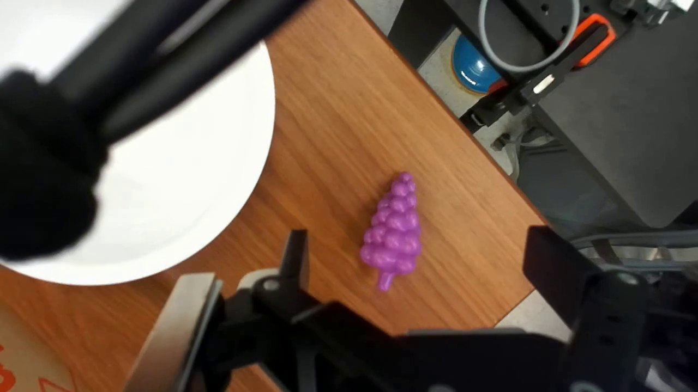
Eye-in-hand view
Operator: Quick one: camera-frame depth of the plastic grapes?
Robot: Around 27.7 centimetres
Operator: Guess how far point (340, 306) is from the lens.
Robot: Around 9.6 centimetres
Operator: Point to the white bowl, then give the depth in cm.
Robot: (185, 190), 28.2 centimetres
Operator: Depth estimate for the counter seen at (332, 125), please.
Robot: Around 30.1 centimetres
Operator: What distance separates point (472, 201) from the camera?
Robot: Around 30.8 centimetres
